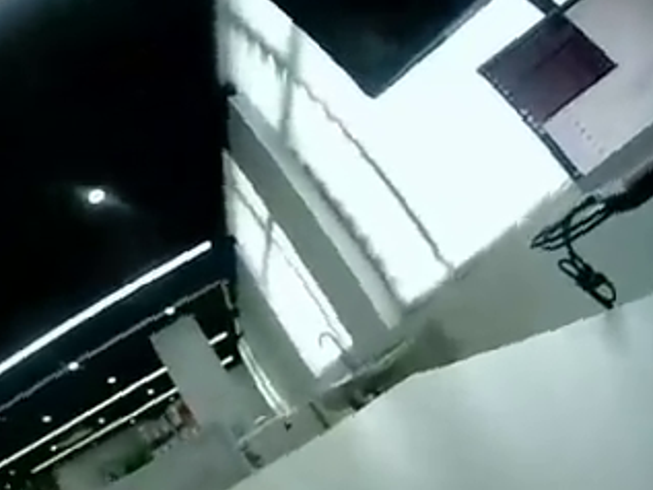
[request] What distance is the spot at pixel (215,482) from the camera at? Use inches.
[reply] 38.9
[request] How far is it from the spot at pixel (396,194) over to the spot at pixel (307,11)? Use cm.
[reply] 119.3
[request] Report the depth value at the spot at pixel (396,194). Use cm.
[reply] 180.1
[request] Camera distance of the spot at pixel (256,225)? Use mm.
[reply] 3650
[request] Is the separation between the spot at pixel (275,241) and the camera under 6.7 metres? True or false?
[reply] true
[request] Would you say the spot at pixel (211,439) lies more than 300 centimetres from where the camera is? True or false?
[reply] false
